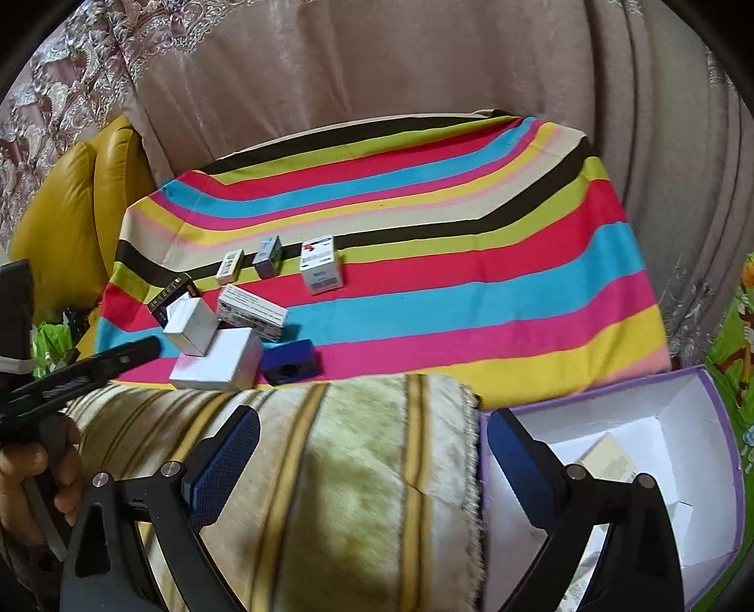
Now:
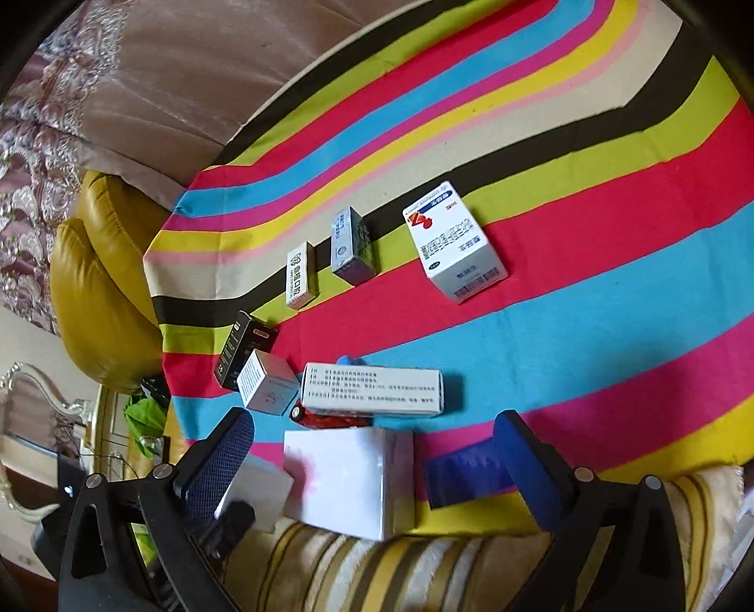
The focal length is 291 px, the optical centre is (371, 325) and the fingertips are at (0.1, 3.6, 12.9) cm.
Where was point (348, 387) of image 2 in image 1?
[243, 299]
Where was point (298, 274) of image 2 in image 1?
[229, 264]
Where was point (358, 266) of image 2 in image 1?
[268, 265]
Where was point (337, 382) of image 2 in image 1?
[238, 294]
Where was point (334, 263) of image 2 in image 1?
[255, 261]
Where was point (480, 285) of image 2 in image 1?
[326, 287]
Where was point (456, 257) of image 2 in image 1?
[316, 264]
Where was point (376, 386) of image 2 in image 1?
[256, 304]
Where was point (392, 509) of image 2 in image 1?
[238, 375]
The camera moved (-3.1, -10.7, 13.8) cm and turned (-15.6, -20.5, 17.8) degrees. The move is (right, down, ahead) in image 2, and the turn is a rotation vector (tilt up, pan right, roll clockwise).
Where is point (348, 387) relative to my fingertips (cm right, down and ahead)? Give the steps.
Match in image 1: (243, 299)
Lens distortion: small
Corrected for the turn = (243, 299) rotated by (15.6, 20.5, -17.8) degrees = (337, 246)
Disparity in y = 246 - 387 = -141 px
Pixels from centre = 246 - 325 = -79 px
Depth = (focal length × move down - pixels from centre × move ahead) / disparity = (291 × (-10.7) - (-79) × 13.8) / (-141) = (-3113.7 - (-1090.2)) / (-141) = -2023.5 / (-141) = 14.4 cm
Right of the camera = (x - centre x) × depth / focal length = (348 - 371) × 14.4 / 291 = -1.1 cm
Down from the camera = (y - centre y) × depth / focal length = (387 - 325) × 14.4 / 291 = 3.1 cm
Offset = (right, down, depth) - fingertips = (-1.1, 3.1, 14.4) - (0.1, 3.6, 12.9) = (-1.2, -0.5, 1.5) cm
Between the fingers? maybe
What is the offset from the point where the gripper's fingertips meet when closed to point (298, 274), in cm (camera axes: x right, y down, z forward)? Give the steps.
Match in image 1: (229, 264)
Lens distortion: noticeable, but triangulation still works here
Corrected for the turn = (229, 264) rotated by (15.6, 20.5, -17.8) degrees = (313, 218)
Disparity in y = 218 - 274 = -56 px
Pixels from centre = 218 - 325 = -107 px
Depth = (focal length × move down - pixels from centre × move ahead) / disparity = (291 × (-10.7) - (-107) × 13.8) / (-56) = (-3113.7 - (-1476.6)) / (-56) = -1637.1 / (-56) = 29.2 cm
Right of the camera ≈ -7.6 cm
Down from the camera ≈ -5.3 cm
Offset = (right, down, depth) - fingertips = (-7.6, -5.3, 29.2) - (0.1, 3.6, 12.9) = (-7.7, -8.9, 16.3) cm
Between the fingers? no
